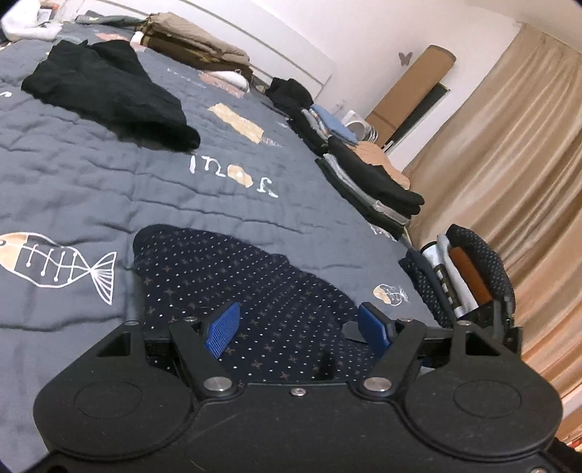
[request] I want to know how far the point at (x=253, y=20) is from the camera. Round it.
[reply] 47 in.
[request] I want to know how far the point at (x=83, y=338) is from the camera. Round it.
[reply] 5 in.
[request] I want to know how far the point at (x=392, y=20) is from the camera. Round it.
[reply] 59 in.
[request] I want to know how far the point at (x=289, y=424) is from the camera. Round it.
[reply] 2 in.
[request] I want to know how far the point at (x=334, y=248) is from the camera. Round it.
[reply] 20 in.
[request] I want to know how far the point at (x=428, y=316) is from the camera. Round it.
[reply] 23 in.
